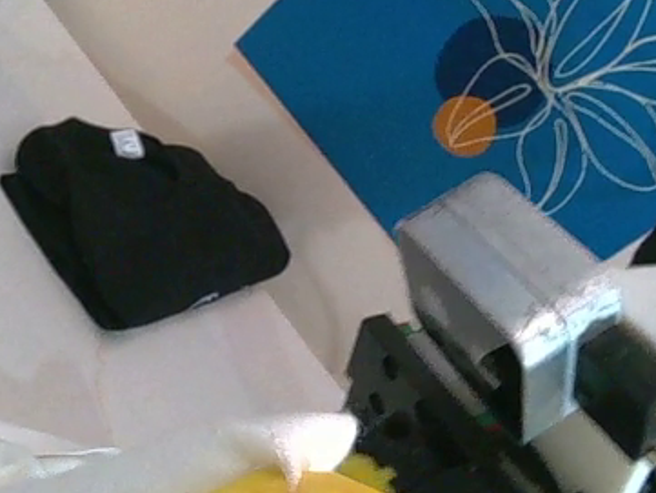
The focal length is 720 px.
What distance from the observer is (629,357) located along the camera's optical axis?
14.4 cm

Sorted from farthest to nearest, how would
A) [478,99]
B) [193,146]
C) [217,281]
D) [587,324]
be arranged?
[193,146] > [478,99] > [217,281] > [587,324]

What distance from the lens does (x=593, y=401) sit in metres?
0.153

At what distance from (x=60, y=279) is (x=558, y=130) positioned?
0.472 meters

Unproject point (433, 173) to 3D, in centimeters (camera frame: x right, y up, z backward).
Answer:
(10.6, 7.4, -73.5)

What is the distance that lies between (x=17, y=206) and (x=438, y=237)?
46.0 cm

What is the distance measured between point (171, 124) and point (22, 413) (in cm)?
45.1

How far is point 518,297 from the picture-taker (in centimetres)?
13.6

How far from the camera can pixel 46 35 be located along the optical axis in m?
0.732

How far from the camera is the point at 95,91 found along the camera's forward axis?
2.412ft

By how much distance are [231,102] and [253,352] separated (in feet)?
0.929

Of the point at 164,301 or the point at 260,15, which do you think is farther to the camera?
the point at 260,15

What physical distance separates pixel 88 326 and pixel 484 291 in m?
0.429

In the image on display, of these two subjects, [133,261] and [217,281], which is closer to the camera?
[133,261]

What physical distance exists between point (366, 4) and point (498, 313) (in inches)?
25.09

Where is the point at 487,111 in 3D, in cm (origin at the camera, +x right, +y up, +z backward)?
(15.5, 13.1, -70.8)

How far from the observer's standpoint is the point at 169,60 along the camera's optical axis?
0.790m

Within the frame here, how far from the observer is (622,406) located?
14.9 centimetres

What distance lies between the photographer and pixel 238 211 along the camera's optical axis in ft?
2.292

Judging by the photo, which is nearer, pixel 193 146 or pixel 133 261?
pixel 133 261

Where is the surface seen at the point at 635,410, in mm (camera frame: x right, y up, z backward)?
(62, -33, -147)

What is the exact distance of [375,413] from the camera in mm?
201

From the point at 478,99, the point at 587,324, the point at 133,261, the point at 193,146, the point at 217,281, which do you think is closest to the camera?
the point at 587,324
